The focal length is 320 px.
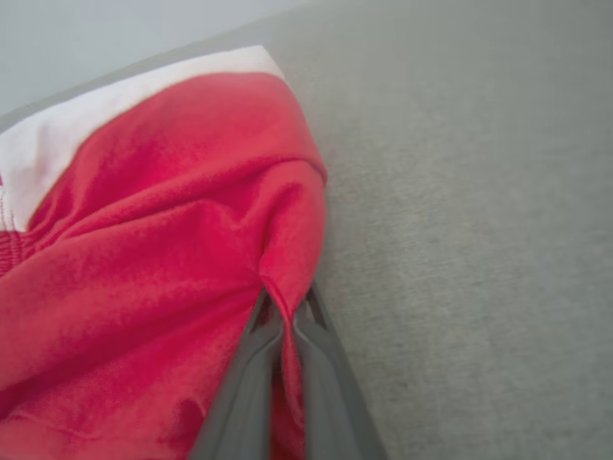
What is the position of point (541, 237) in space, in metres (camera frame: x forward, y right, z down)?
(0.115, 0.083, 0.003)

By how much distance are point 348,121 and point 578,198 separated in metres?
0.100

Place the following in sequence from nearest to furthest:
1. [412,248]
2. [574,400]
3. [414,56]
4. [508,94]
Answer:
[574,400], [412,248], [508,94], [414,56]

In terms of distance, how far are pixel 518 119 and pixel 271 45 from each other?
0.169 meters

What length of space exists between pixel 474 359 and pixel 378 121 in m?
0.113

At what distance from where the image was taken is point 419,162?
5.56 inches

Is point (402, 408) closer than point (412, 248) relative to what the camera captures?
Yes

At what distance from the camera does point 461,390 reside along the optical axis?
0.094 m

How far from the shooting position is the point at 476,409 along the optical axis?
0.297 ft

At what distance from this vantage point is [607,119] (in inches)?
5.41

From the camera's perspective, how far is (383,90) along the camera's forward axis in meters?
0.173

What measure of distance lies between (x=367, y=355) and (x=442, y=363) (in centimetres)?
2.3

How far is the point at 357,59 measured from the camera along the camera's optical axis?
0.638 ft

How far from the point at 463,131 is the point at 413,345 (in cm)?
9.9

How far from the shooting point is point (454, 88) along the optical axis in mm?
164

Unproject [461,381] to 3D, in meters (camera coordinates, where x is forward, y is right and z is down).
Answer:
(0.095, 0.047, 0.046)

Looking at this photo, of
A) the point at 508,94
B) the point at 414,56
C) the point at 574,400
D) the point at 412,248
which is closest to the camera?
the point at 574,400

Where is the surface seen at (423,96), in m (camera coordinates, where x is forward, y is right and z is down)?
(0.164, 0.058, -0.066)

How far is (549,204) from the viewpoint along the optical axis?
0.121 metres

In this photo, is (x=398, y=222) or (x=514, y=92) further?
(x=514, y=92)

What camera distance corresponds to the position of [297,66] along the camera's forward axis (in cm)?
20.4

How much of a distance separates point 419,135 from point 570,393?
0.112 meters
